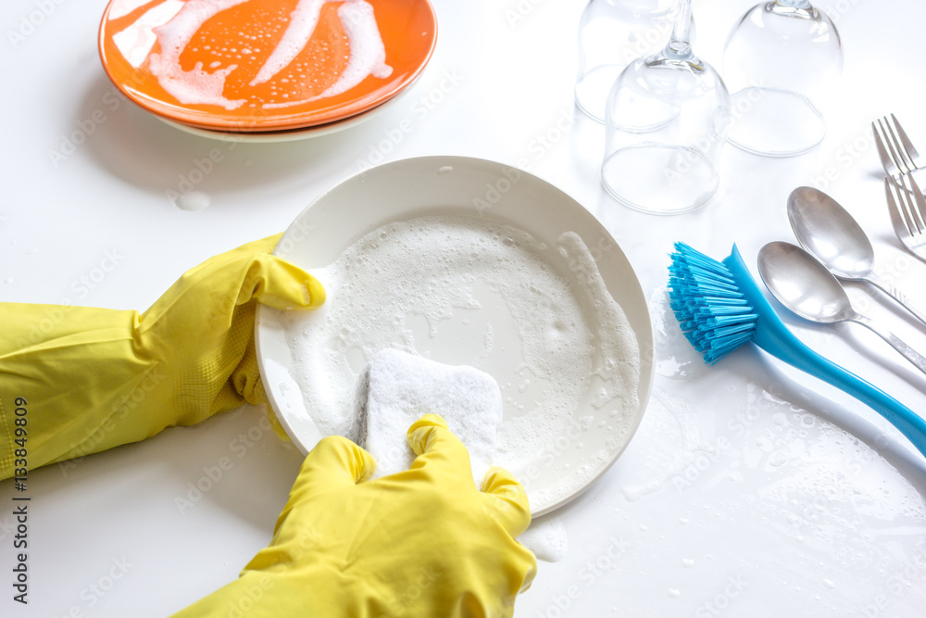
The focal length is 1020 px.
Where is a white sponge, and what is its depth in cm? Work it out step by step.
Location: (419, 397)
Edge pixels: (354, 399), (500, 418)
Size in the image = sqrt((500 - 354)**2 + (418 - 399)**2) = 147 px
Real size ~ 8.0 cm
Depth = focal length * real size / size in the image = 1020 * 8.0 / 147 = 55.5 cm
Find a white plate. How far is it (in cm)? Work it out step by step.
Location: (458, 198)
Edge pixels: (308, 207), (647, 390)
Size in the image = sqrt((647 - 308)**2 + (390 - 207)**2) = 385 px
Real size ~ 23.4 cm
Depth = focal length * real size / size in the image = 1020 * 23.4 / 385 = 62.0 cm
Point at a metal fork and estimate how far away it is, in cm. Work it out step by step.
Location: (894, 147)
Edge pixels: (880, 118), (920, 194)
Size in the image = sqrt((920 - 880)**2 + (194 - 118)**2) = 86 px
Real size ~ 6.0 cm
Depth = focal length * real size / size in the image = 1020 * 6.0 / 86 = 71.2 cm
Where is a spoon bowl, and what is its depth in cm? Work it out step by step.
Location: (803, 283)
Edge pixels: (761, 249), (848, 319)
Size in the image = sqrt((848 - 761)**2 + (319 - 249)**2) = 112 px
Real size ~ 6.9 cm
Depth = focal length * real size / size in the image = 1020 * 6.9 / 112 = 62.8 cm
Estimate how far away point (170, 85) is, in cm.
70.2
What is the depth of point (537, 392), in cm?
58.4
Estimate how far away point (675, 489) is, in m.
0.57
